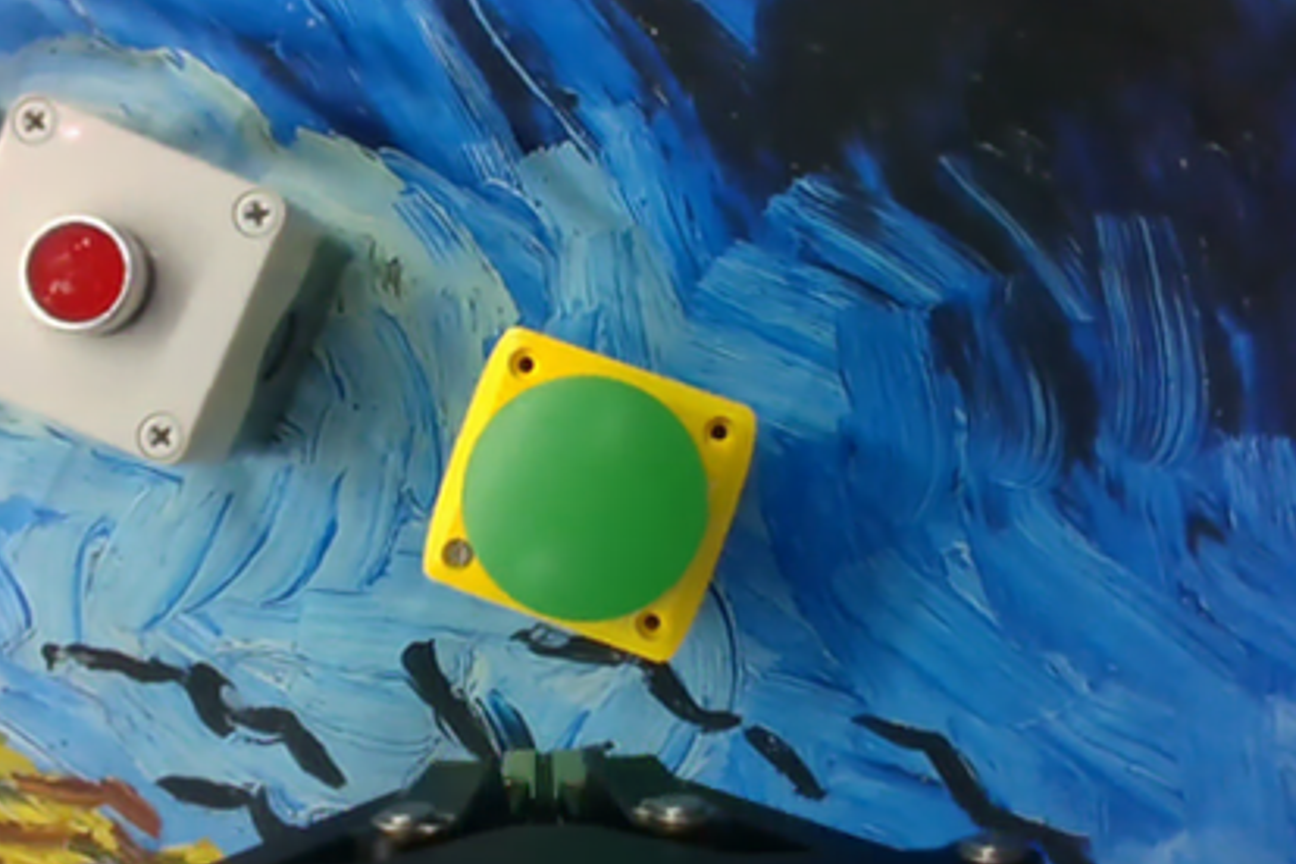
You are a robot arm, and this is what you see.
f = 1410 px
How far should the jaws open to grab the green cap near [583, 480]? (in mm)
Looks like 58 millimeters.
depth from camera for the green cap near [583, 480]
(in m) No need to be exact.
Maybe 0.34 meters.
